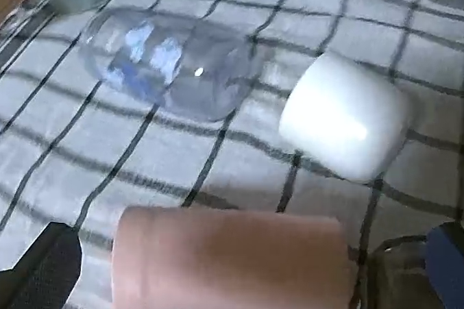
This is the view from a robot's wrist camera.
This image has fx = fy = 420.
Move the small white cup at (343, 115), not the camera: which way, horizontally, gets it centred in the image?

left

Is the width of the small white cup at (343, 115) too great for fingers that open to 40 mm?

yes

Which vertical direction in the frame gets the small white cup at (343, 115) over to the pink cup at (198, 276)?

down

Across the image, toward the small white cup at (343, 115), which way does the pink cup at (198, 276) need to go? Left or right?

right

